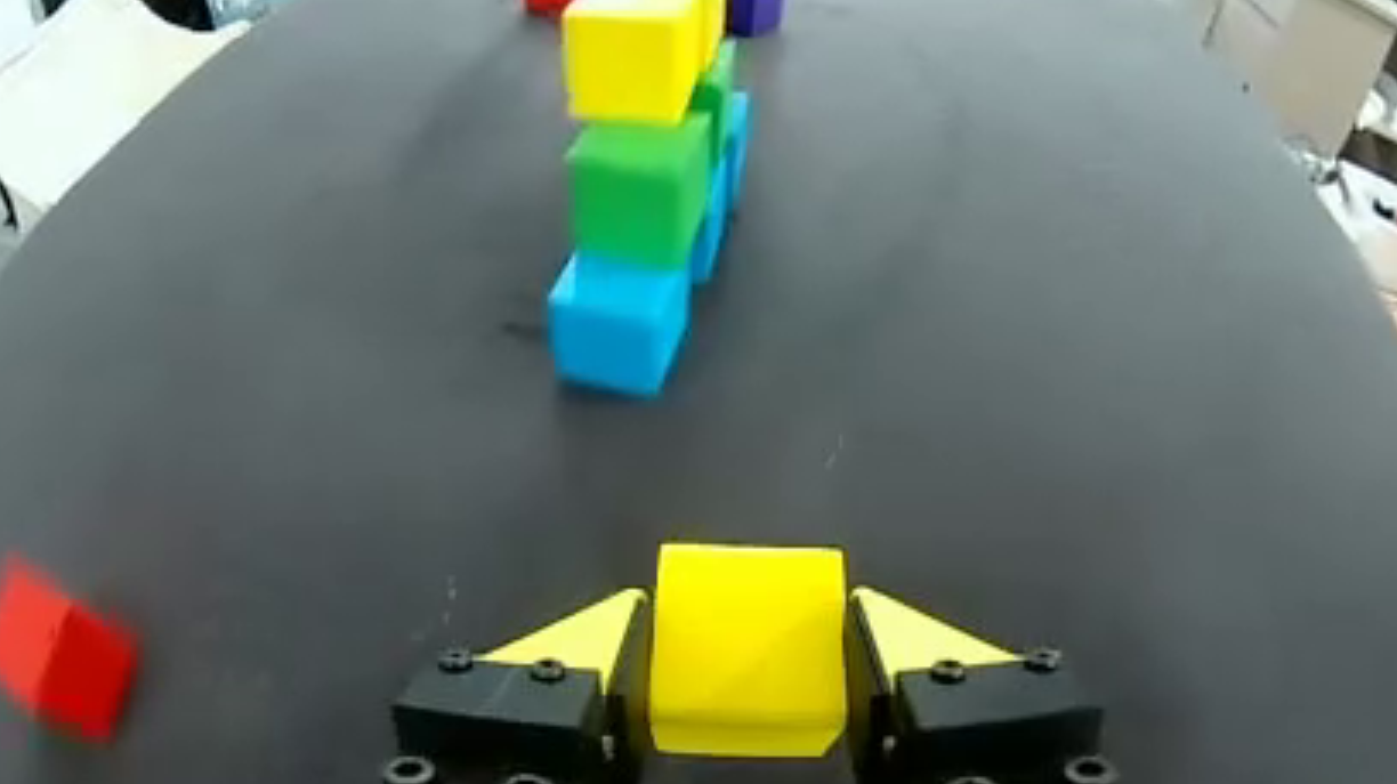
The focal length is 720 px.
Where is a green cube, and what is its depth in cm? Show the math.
Location: (638, 176)
Opposite edges: (635, 123), (649, 266)
Size in the image = sqrt((649 - 635)^2 + (266 - 123)^2) = 144 px
Actual size ≈ 3.7 cm
Depth = focal length * actual size / size in the image = 720 * 3.7 / 144 = 18.5 cm
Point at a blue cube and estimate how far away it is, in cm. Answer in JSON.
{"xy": [618, 320], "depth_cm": 17.8}
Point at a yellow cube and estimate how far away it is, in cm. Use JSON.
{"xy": [748, 617], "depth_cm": 10.6}
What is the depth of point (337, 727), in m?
0.126
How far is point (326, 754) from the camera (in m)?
0.121
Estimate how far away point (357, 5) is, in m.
0.385
